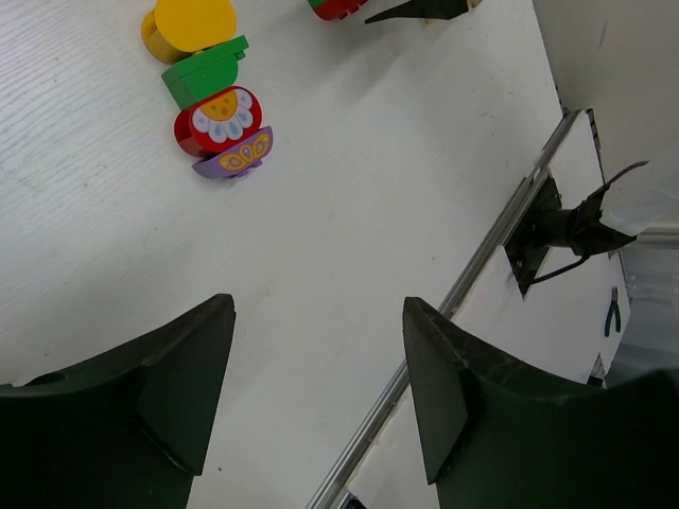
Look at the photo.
Which way should the camera pan to bring the green brick at x=203, y=72 to the middle of the frame: left or right?
1) right 2) left
-> 2
If x were measured rightward from the left edge, which of the green brick at x=203, y=72 and the image centre would have the higher x, the centre or the object?
1) the centre 2) the object
-> 1
Would turning the camera left reduce the error in centring the yellow brick at x=188, y=23?
1) yes 2) no
-> 1
In a top-bottom mirrored copy of this photo, which side shows the yellow brick at x=188, y=23, left or right?
1) right 2) left
-> 2
